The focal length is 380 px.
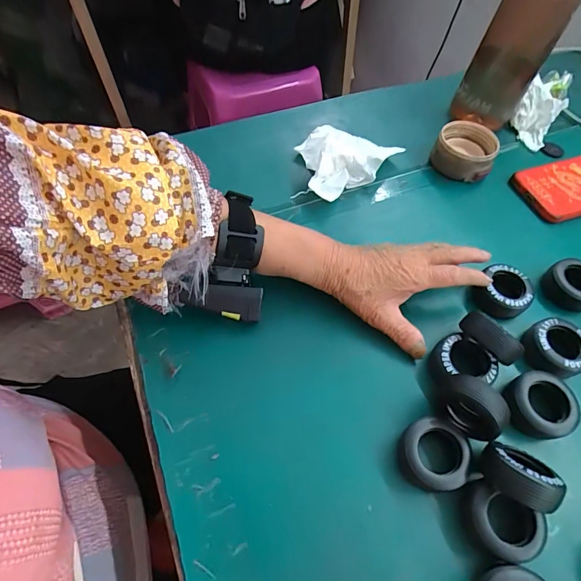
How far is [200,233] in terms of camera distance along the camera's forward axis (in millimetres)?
258

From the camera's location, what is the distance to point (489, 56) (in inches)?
17.63

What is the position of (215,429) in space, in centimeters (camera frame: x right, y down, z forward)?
(-5.7, 10.5, 28.8)

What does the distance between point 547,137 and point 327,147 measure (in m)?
0.310

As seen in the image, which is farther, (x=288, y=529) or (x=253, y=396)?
(x=253, y=396)

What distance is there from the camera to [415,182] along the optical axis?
0.442m

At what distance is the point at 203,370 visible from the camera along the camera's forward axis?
1.019ft

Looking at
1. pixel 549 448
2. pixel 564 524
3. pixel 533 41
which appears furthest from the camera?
pixel 533 41

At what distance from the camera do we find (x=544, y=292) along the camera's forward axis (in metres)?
0.382

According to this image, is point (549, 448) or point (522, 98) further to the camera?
point (522, 98)

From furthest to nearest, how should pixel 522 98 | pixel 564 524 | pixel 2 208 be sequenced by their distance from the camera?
1. pixel 522 98
2. pixel 564 524
3. pixel 2 208

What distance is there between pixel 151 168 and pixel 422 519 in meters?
0.303

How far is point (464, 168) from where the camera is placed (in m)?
0.426

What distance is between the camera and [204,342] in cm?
32.2

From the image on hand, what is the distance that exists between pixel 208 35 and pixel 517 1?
55.7 centimetres

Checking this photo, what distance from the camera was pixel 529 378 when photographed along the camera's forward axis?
0.985ft

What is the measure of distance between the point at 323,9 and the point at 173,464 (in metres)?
0.965

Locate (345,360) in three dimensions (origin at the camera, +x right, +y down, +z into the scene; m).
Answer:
(0.047, 0.061, 0.328)

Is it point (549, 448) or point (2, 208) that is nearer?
point (2, 208)

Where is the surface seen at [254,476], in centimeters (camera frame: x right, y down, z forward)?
(-2.6, 13.3, 27.2)

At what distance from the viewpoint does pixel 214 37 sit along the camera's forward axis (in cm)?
74.2

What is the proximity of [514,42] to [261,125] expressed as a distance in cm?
29.9

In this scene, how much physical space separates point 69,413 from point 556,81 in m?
0.701
